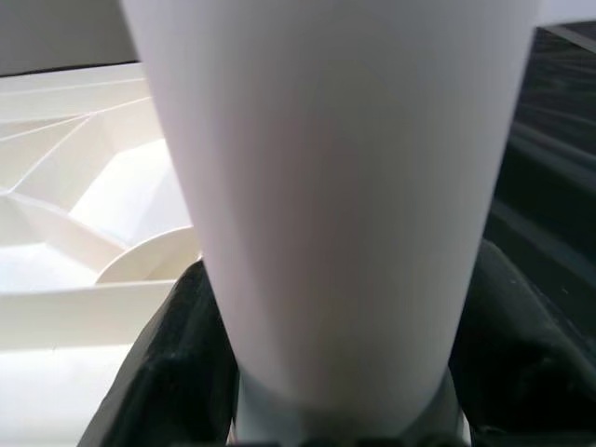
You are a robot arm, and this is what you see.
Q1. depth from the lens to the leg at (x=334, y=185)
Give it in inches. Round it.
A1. 2

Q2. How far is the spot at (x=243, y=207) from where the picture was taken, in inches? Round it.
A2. 2

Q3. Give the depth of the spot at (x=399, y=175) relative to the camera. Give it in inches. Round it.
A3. 2

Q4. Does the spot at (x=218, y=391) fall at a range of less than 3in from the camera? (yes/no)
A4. yes

